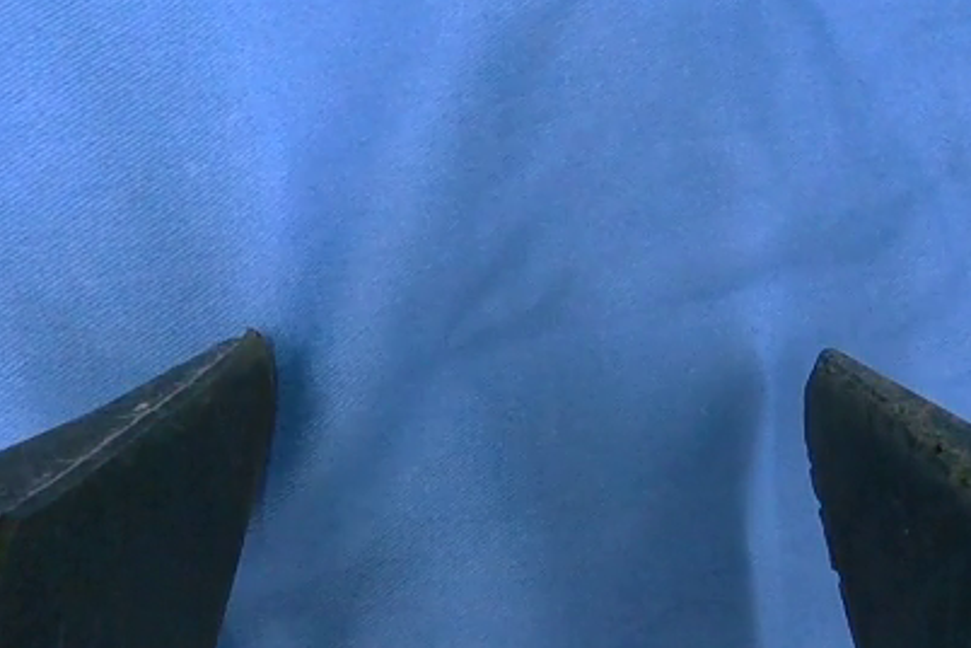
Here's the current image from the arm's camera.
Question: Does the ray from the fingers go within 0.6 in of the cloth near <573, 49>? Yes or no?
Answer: no

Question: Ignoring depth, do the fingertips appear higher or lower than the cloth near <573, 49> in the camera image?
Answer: lower

